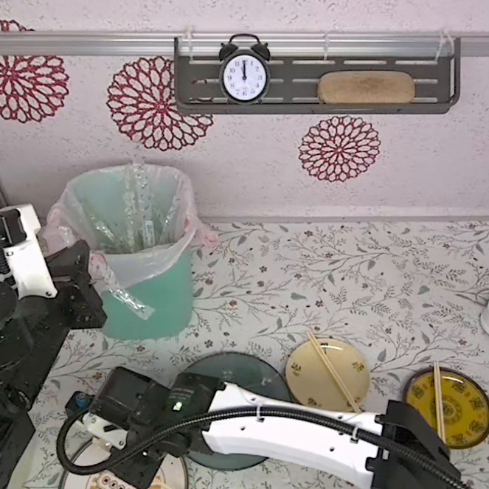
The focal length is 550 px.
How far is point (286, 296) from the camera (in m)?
1.111
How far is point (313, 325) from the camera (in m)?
1.066
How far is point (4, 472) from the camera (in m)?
0.445
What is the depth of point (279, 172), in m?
1.195
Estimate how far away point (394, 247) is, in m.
1.195
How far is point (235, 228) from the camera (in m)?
1.233
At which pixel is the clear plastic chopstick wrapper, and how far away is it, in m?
(141, 309), 0.667 m
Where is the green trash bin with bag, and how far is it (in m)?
(140, 229), 0.931 m
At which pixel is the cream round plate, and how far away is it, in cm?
(310, 381), 97.1 cm
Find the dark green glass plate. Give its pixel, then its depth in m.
(246, 372), 0.987 m
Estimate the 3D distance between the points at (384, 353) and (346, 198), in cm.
39.3
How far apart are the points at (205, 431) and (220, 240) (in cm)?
68.5
